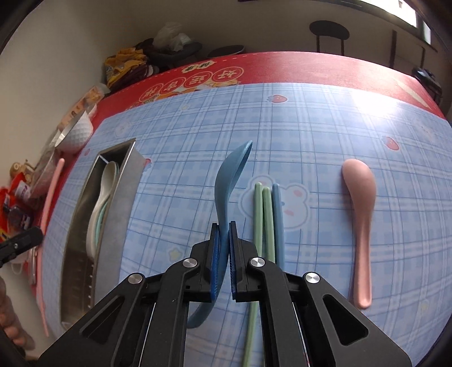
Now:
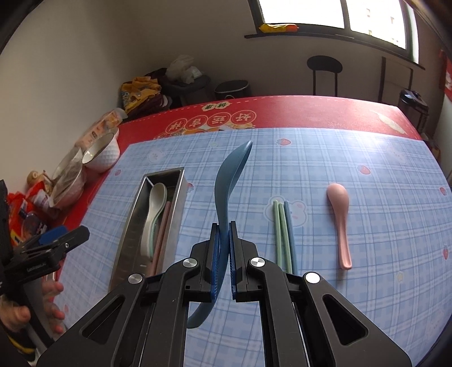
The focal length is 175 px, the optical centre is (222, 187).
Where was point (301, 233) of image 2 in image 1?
[298, 240]
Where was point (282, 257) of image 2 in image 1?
hidden
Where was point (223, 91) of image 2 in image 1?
[216, 57]
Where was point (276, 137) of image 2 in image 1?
[267, 93]
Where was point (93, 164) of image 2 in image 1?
[63, 146]
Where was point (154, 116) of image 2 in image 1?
[133, 86]
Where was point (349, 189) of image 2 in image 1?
[374, 170]
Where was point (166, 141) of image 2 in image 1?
[136, 111]
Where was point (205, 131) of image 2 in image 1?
[179, 94]
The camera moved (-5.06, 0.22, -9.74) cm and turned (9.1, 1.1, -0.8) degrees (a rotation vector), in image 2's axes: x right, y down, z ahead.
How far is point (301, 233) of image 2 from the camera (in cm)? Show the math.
Same point in image 1: (298, 240)
Lens distortion: too large to triangulate
Depth by eye: about 22.3 cm
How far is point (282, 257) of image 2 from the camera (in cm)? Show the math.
Same point in image 1: hidden, so can't triangulate
Depth by eye: about 20.8 cm
